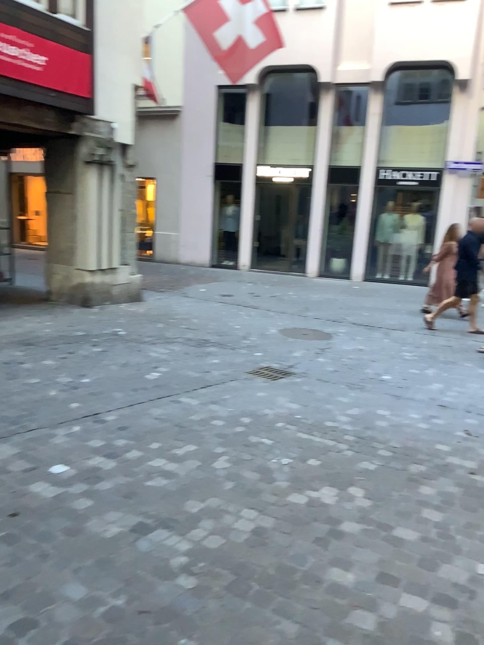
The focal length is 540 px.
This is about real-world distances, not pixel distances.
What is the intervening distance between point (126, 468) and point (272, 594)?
1205 mm

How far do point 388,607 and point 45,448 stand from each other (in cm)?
203

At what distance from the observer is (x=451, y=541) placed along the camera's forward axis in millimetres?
2434

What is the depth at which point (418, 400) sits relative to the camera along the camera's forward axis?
4.68m

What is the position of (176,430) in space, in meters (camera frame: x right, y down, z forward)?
(-0.42, 0.76, 3.51)

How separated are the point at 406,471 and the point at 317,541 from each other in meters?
1.08

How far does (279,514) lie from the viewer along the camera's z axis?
2549 mm

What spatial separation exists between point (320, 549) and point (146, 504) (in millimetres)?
834

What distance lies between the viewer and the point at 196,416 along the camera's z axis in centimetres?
384

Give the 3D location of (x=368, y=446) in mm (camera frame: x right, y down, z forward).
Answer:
(842, 866, 3549)

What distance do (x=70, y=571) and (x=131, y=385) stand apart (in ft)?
8.07

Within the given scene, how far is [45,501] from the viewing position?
249 cm

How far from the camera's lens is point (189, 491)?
270cm

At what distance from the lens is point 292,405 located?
425cm

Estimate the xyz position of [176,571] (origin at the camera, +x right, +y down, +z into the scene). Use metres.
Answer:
(-0.25, 0.98, 2.05)

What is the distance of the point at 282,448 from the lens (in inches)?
132

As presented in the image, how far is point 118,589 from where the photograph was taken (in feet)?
6.28
